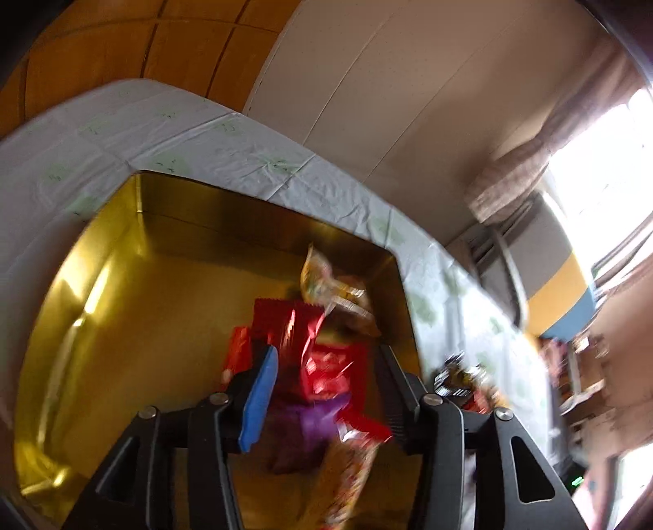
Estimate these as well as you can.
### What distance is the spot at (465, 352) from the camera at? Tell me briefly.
From the lens, the spot at (465, 352) is about 32.1 cm away.

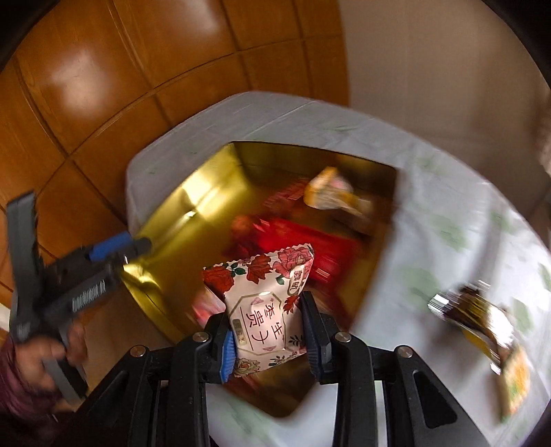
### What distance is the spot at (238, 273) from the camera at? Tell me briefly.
From the lens, the spot at (238, 273) is about 8.8 cm away.

